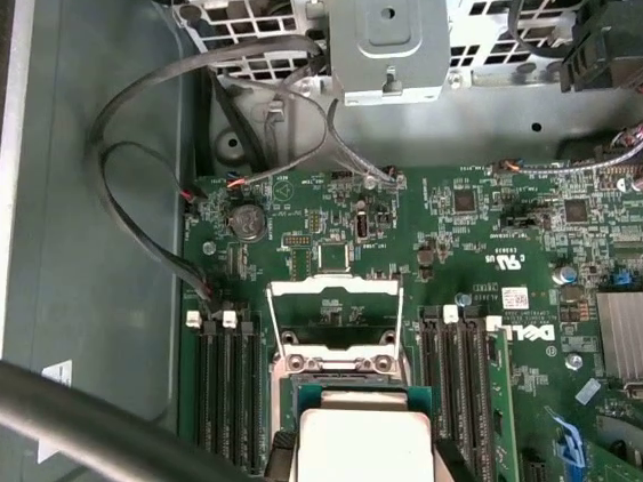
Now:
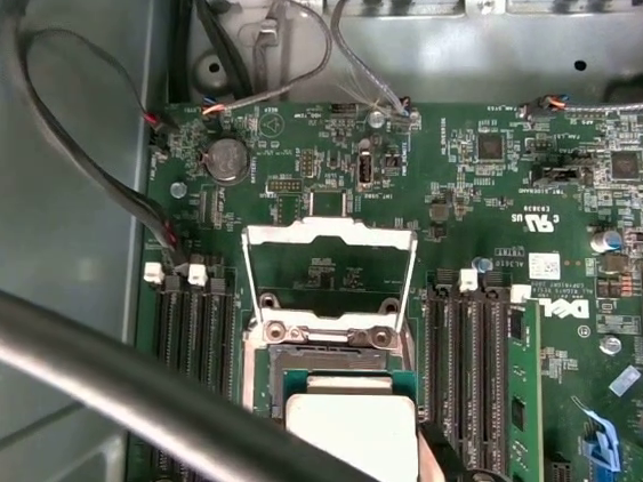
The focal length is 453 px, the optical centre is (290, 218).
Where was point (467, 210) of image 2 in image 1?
[448, 254]
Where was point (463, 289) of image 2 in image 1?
[447, 321]
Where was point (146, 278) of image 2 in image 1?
[188, 324]
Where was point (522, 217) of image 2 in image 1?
[494, 258]
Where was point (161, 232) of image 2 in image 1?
[201, 287]
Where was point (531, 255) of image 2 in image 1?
[504, 289]
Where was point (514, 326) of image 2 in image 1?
[490, 350]
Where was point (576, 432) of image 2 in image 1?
[550, 436]
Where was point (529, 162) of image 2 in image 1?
[497, 212]
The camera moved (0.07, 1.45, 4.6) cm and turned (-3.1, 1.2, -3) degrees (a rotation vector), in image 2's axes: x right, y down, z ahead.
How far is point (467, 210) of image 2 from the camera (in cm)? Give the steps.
Match in image 1: (448, 254)
Lens distortion: small
With the camera's turn undone = (448, 254) rotated by (3.1, -1.2, 3) degrees = (436, 237)
Shift in x = 436 - 467 = -31 px
Pixels from centre = 436 - 290 = 146 px
Depth = (focal length * move right - pixels from centre * move ahead) / shift = (453 * 0.07 - 146 * 4.6) / (-31) = (31.71 - 671.6) / (-31) = -639.89 / (-31) = 20.6 cm
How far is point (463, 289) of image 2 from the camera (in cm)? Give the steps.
Match in image 1: (447, 321)
Lens distortion: small
With the camera's turn undone = (447, 321) rotated by (3.1, -1.2, 3) degrees = (430, 303)
Shift in x = 430 - 463 = -33 px
Pixels from centre = 430 - 290 = 140 px
Depth = (focal length * move right - pixels from centre * move ahead) / shift = (453 * 0.07 - 140 * 4.6) / (-33) = (31.71 - 644) / (-33) = -612.29 / (-33) = 18.6 cm
